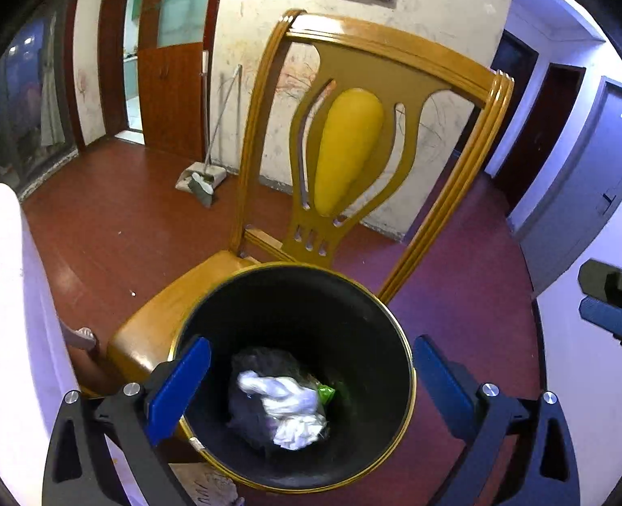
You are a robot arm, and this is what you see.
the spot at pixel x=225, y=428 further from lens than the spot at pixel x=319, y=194 No
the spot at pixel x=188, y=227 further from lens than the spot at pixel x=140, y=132 No
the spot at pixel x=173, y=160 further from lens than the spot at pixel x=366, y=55 Yes
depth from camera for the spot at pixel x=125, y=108 172.7 cm
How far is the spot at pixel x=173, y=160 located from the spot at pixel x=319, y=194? 160.7 cm
